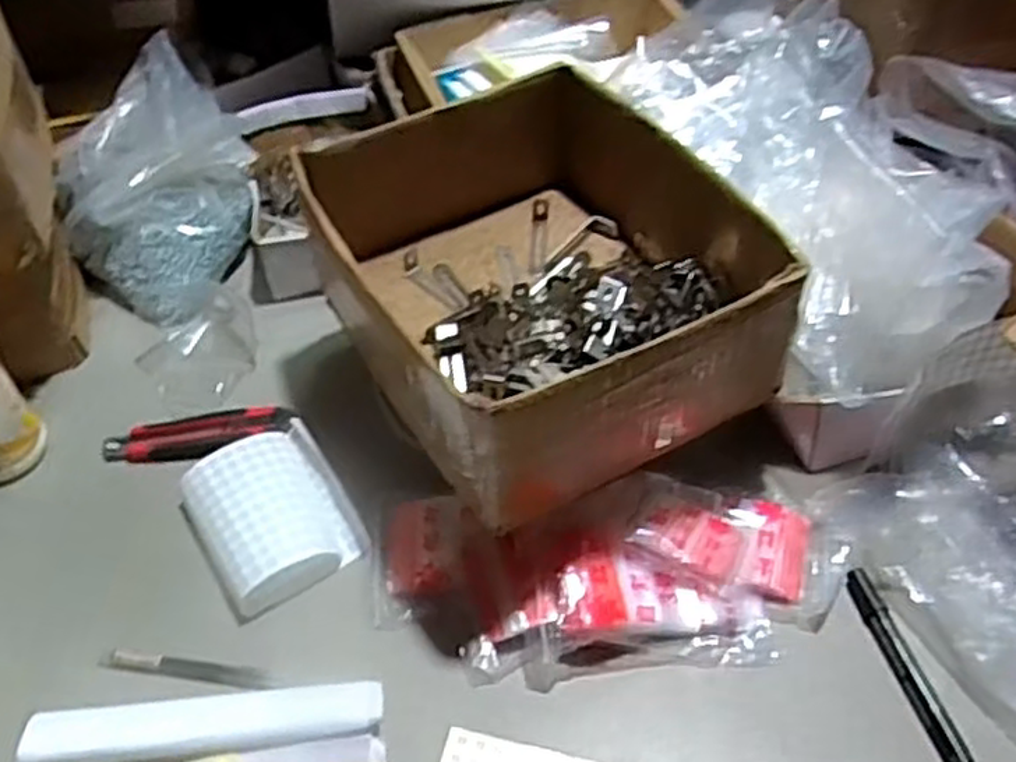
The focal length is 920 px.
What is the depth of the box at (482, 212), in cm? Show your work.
Opposite edges: (386, 402), (762, 214)
True size parallel to the image plane: about 31.1 cm
Apparent size = sqrt((762 - 386)^2 + (402 - 214)^2) = 420 px
Distance from the camera = focal length * true size / apparent size = 920 * 31.1 / 420 = 68.1 cm
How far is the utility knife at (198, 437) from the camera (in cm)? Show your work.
Opposite edges: (101, 451), (295, 416)
True size parallel to the image plane: about 16.2 cm
Apparent size = sqrt((295 - 101)^2 + (451 - 416)^2) = 197 px
Distance from the camera = focal length * true size / apparent size = 920 * 16.2 / 197 = 75.7 cm
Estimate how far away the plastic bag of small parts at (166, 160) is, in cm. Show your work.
Opposite edges: (226, 113), (93, 278)
True size parallel to the image plane: about 20.2 cm
Apparent size = sqrt((226 - 93)^2 + (278 - 113)^2) = 212 px
Distance from the camera = focal length * true size / apparent size = 920 * 20.2 / 212 = 87.7 cm
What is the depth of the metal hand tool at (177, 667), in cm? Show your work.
Opposite edges: (105, 658), (270, 681)
True size parallel to the image plane: about 11.1 cm
Apparent size = sqrt((270 - 105)^2 + (681 - 658)^2) = 167 px
Distance from the camera = focal length * true size / apparent size = 920 * 11.1 / 167 = 61.1 cm
